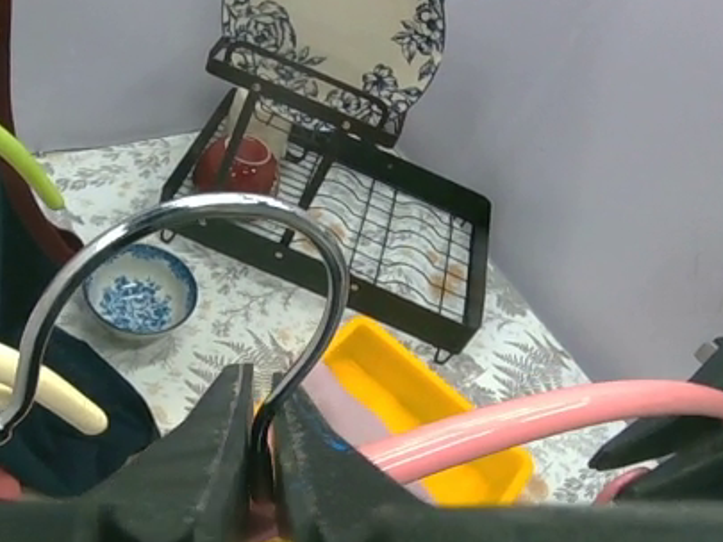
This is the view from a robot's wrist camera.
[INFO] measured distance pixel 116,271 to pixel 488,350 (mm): 477
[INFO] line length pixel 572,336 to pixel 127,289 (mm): 612
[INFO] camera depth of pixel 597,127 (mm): 915
